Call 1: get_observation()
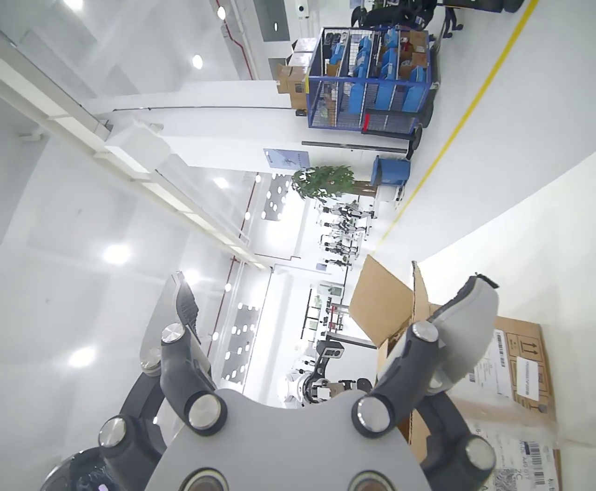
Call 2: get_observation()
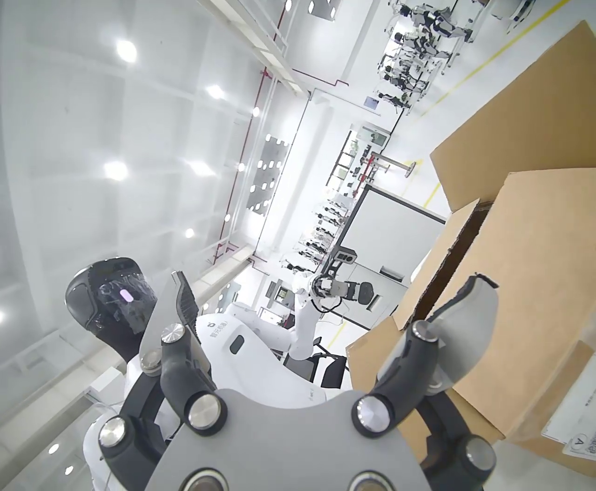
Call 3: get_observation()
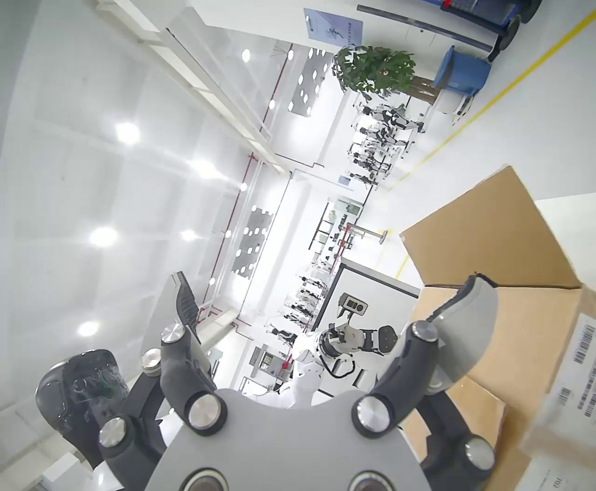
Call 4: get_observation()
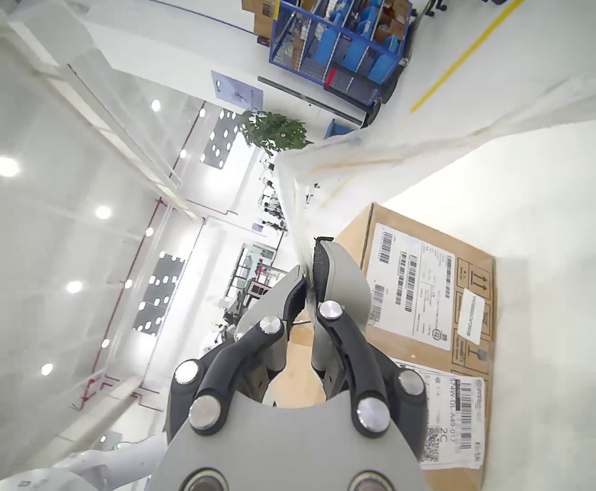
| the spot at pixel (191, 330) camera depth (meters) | 5.3 |
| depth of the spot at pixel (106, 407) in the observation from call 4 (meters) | 4.3 |
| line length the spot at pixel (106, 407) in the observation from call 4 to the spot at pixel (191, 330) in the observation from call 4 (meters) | 2.0 |
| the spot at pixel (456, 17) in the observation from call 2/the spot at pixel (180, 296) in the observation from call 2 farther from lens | spot at pixel (456, 17) in the observation from call 2 |
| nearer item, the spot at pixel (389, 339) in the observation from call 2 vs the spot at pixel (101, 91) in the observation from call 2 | spot at pixel (389, 339) in the observation from call 2 |
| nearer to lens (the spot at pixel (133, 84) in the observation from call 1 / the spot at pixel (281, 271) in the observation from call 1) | spot at pixel (133, 84) in the observation from call 1 |
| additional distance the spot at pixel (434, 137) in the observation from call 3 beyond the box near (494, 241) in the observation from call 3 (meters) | 2.9 |
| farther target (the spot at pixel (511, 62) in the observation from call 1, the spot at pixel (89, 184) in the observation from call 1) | spot at pixel (89, 184) in the observation from call 1 |
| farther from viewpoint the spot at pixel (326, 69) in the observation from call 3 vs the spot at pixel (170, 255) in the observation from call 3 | spot at pixel (326, 69) in the observation from call 3 |
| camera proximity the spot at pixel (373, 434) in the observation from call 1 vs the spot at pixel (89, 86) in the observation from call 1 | spot at pixel (373, 434) in the observation from call 1 |
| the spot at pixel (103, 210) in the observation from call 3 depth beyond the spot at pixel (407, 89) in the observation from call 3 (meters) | 0.5 |
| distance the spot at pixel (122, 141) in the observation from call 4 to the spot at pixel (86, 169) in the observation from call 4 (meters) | 0.7 |
